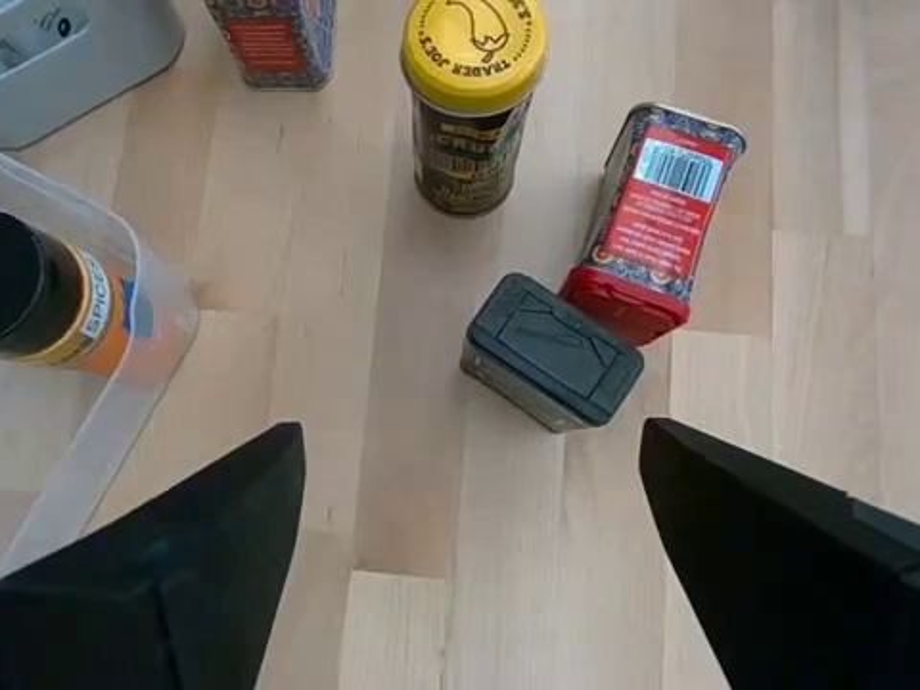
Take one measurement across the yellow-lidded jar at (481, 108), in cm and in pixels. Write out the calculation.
Real size ~ 4.1 cm
Opposite edges: (413, 108), (528, 108)
Size in the image = 528 - 413 = 115 px
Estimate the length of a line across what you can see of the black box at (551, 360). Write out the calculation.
Real size ~ 5.7 cm
Opposite edges: (479, 311), (619, 406)
Size in the image = sqrt((619 - 479)**2 + (406 - 311)**2) = 169 px
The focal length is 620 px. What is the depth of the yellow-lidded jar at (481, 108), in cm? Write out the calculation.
Distance from the camera = focal length * real size / size in the image = 620 * 4.1 / 115 = 22.1 cm
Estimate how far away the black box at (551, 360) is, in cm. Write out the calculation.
Distance from the camera = focal length * real size / size in the image = 620 * 5.7 / 169 = 20.9 cm
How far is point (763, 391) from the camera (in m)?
0.288
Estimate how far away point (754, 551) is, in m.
0.077
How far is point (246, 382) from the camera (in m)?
0.301
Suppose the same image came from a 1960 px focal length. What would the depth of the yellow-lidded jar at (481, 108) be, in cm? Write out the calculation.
Distance from the camera = focal length * real size / size in the image = 1960 * 4.1 / 115 = 69.9 cm
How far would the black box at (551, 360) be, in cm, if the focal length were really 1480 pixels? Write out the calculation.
Distance from the camera = focal length * real size / size in the image = 1480 * 5.7 / 169 = 49.9 cm
